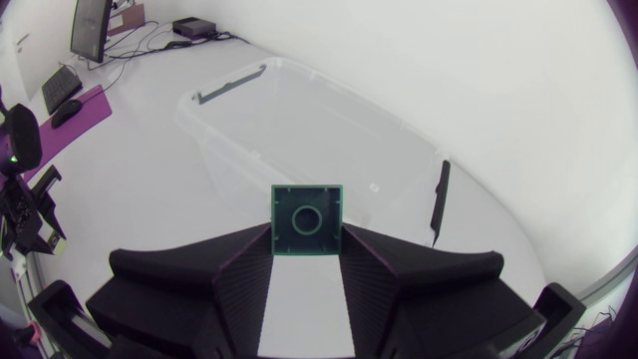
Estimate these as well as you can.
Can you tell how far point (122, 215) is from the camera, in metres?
0.269
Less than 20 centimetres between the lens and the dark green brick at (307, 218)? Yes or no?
yes
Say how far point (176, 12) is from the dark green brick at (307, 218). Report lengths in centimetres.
149.4
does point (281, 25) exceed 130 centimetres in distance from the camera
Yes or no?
no
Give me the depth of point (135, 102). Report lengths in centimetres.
44.2
